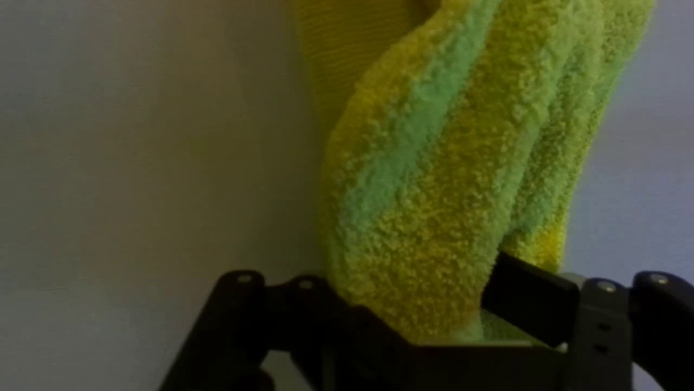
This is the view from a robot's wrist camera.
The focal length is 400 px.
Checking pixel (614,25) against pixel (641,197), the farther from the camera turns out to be pixel (641,197).
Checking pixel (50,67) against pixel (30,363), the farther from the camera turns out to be pixel (30,363).
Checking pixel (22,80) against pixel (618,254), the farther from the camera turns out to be pixel (618,254).
